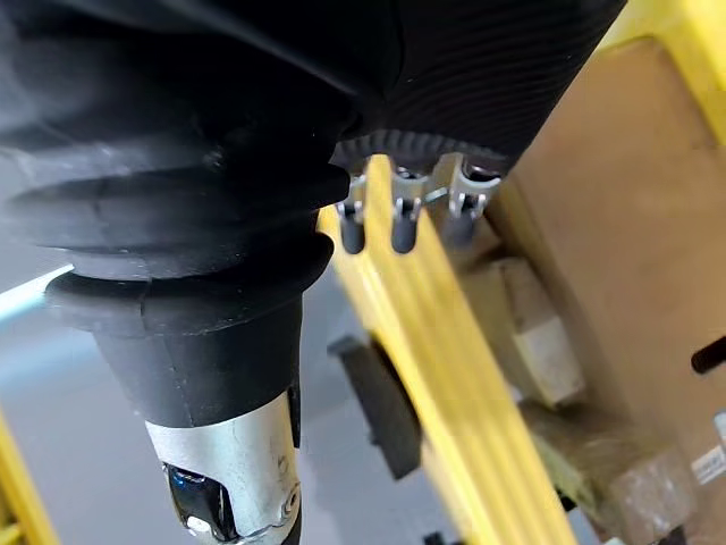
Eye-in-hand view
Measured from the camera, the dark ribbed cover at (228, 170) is fifty-five millimetres away.
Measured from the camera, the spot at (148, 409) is seventy-seven millimetres away.
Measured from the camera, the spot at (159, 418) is seventy-eight millimetres away.
